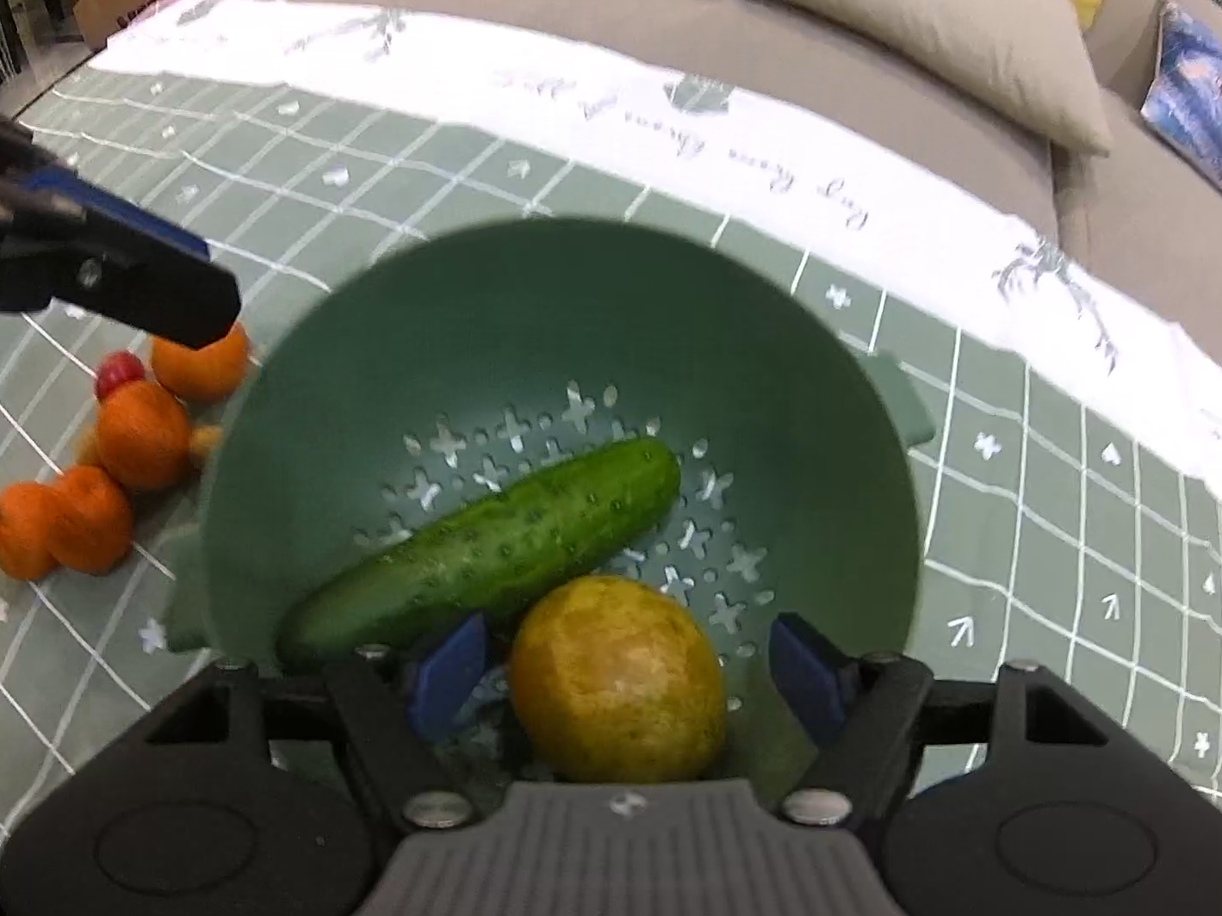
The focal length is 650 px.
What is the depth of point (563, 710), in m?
0.154
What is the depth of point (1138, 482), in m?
0.287
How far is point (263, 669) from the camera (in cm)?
14.0
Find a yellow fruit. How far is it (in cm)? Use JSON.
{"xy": [617, 692], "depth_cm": 15.4}
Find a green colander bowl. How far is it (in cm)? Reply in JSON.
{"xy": [493, 349], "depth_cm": 23.2}
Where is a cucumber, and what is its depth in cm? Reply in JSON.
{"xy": [507, 548], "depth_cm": 17.8}
